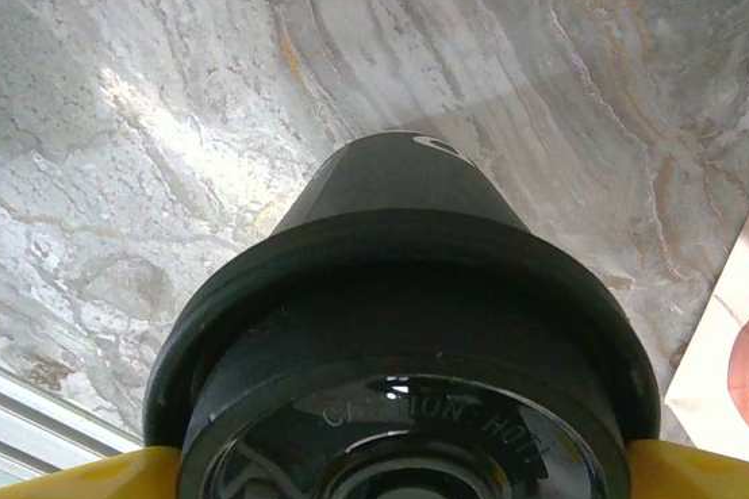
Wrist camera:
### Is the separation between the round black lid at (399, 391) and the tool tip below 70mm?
yes

